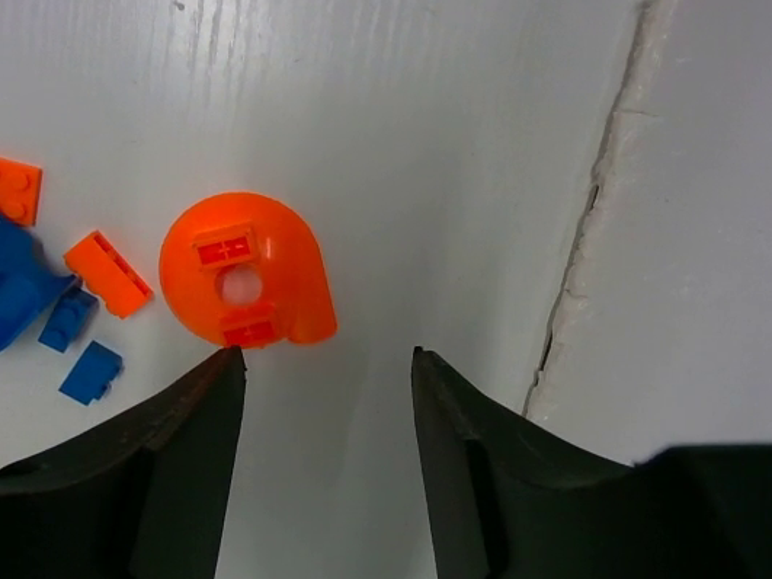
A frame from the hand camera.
**Which side of the gripper, from the camera's view, would a correct description put the small orange brick at column 5, row 182 on, right or left?**
left

**Which way do you tap the orange round lego at column 240, row 262, right or left in this view, to close the gap between it and the small orange brick at column 5, row 182?**
left

